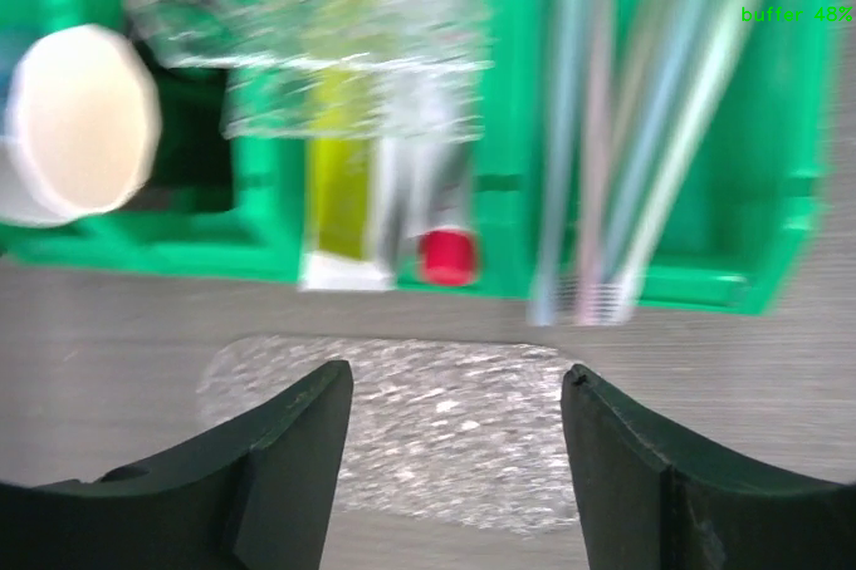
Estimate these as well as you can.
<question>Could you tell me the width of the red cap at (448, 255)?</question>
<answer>I'd put it at 2.7 cm.</answer>
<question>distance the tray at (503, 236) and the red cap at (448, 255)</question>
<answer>They're about 2.7 cm apart.</answer>
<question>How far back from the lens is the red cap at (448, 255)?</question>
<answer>It's roughly 24.9 cm from the lens.</answer>
